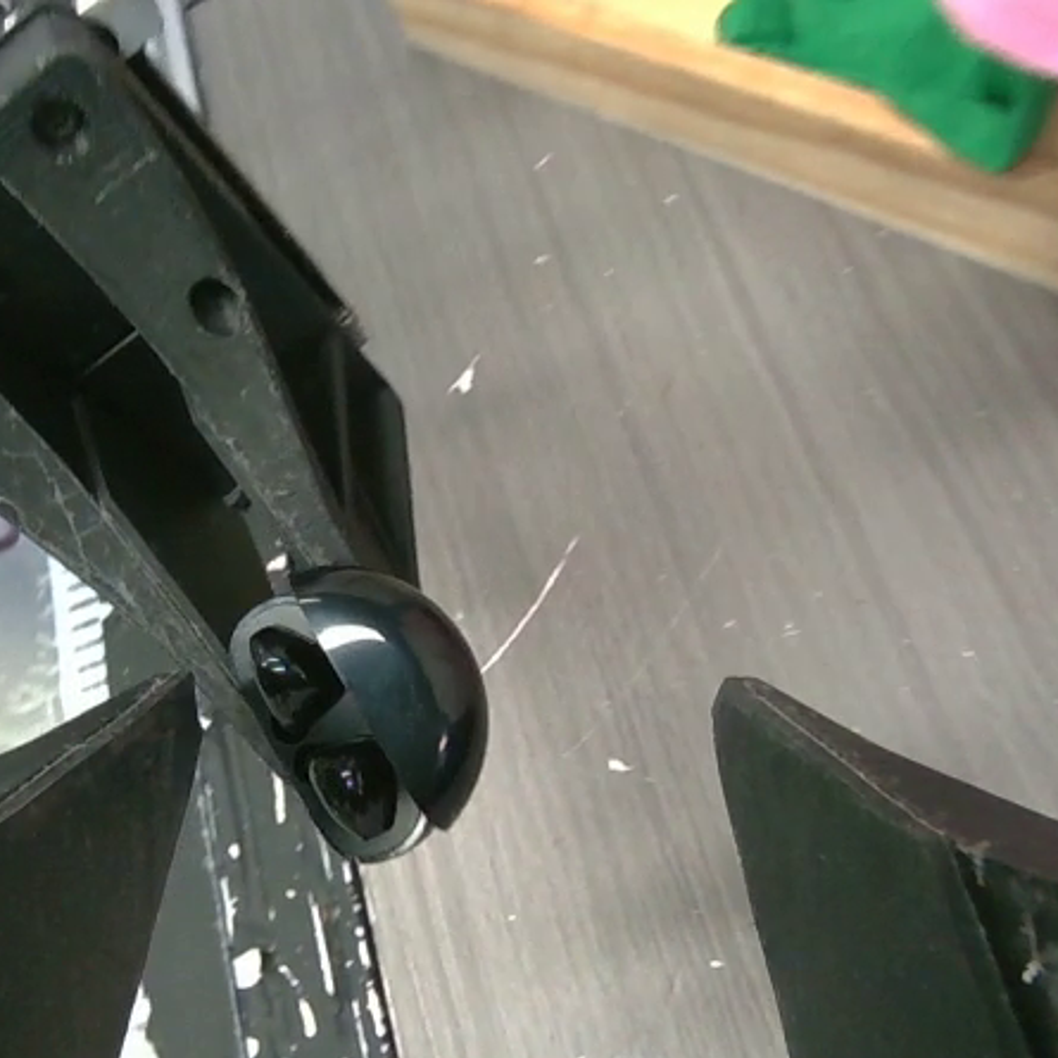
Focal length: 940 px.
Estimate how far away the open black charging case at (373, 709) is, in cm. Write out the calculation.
Real size: about 4.3 cm
Opposite edges: (286, 590), (452, 816)
Size in pixels = sqrt((452 - 286)^2 + (816 - 590)^2) = 280 px
Depth = focal length * real size / size in pixels = 940 * 4.3 / 280 = 14.4 cm
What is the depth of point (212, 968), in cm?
39.0
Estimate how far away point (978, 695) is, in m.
0.34
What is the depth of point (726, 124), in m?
0.41
